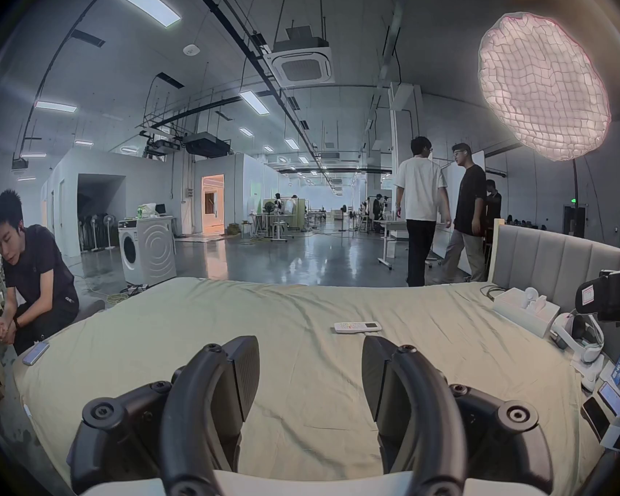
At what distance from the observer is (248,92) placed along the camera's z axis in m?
3.420

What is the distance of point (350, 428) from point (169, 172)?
335.75 inches

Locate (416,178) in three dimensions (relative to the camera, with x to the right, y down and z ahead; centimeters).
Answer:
(109.7, -72.2, 188.0)

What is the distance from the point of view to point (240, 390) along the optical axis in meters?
0.070

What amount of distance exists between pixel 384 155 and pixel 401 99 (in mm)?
3172

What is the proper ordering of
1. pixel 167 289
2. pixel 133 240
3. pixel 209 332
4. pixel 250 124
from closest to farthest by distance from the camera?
1. pixel 209 332
2. pixel 167 289
3. pixel 133 240
4. pixel 250 124

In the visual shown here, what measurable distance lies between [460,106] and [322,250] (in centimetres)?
666.5

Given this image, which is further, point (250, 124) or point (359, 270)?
point (250, 124)

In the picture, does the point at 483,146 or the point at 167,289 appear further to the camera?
the point at 483,146

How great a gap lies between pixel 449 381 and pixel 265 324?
0.581m

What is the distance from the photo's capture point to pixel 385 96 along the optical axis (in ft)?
16.792

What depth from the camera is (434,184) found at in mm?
1834

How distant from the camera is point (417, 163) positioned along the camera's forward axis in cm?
187.3

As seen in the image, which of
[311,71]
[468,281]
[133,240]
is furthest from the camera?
[311,71]

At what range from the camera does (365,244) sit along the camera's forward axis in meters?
5.070

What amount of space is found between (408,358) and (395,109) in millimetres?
6115

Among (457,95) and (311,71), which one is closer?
(311,71)

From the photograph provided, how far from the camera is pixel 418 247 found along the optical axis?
1.998 meters

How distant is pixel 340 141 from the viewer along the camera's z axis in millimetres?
7242

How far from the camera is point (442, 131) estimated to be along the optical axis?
16.409 feet

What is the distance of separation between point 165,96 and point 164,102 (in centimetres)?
23.7

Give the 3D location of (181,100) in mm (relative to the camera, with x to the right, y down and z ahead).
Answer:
(-3678, -4192, 4159)

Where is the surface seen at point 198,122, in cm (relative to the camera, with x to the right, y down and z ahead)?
(-397.5, -441.8, 576.2)
